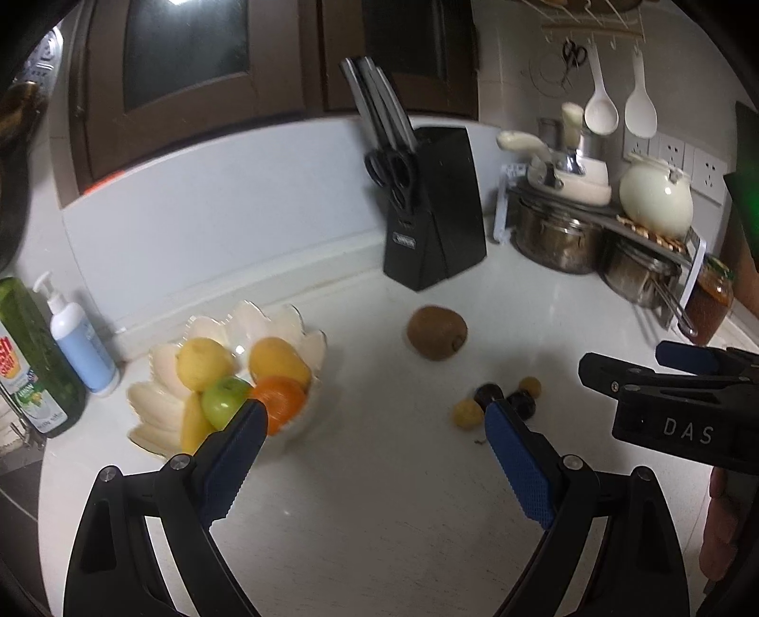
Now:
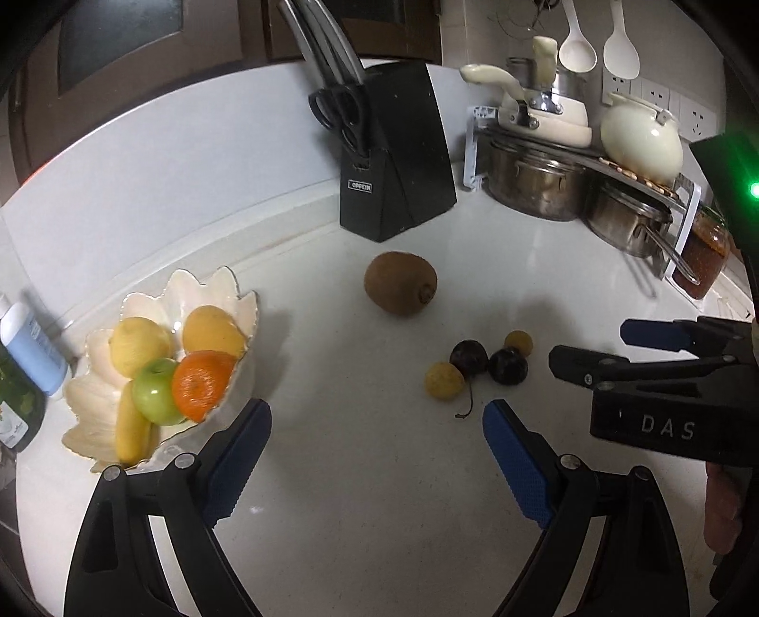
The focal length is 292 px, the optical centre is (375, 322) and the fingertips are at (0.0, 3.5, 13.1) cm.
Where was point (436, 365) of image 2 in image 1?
[462, 401]
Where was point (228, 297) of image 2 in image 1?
[293, 332]
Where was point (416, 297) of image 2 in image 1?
[449, 345]
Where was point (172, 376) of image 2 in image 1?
[248, 394]
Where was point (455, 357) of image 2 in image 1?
[477, 396]
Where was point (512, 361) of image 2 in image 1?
[523, 402]
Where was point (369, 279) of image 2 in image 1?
[411, 327]
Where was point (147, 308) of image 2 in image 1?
[211, 330]
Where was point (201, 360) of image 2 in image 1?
[275, 383]
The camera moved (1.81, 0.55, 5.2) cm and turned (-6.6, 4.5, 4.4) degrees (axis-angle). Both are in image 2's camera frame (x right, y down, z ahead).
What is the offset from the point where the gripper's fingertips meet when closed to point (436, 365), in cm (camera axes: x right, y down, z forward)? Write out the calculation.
In image 1: (462, 401)
Lens distortion: small
Corrected for the turn = (462, 401) rotated by (6.6, -4.5, -4.4) degrees = (440, 359)
Shift in y = 359 − 365 = -6 px, too small to triangulate
Depth by eye ≈ 19.7 cm
Right of the camera = (x − centre x) × depth / focal length = (436 − 375) × 19.7 / 292 = 4.1 cm
Down from the camera = (y − centre y) × depth / focal length = (365 − 322) × 19.7 / 292 = 2.9 cm
From the fingertips = (right, down, depth) − fingertips = (4.1, 2.9, 19.7) − (0.0, 3.5, 13.1) = (4.1, -0.6, 6.6) cm
Would closing now pinch that exact spot? no
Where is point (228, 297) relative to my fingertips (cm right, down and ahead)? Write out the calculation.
In image 1: (293, 332)
Lens distortion: too large to triangulate
Depth by eye ≈ 21.7 cm
Right of the camera ≈ -12.1 cm
Down from the camera ≈ -2.1 cm
From the fingertips = (right, down, depth) − fingertips = (-12.1, -2.1, 21.7) − (0.0, 3.5, 13.1) = (-12.1, -5.6, 8.6) cm
Would closing now pinch that exact spot? no
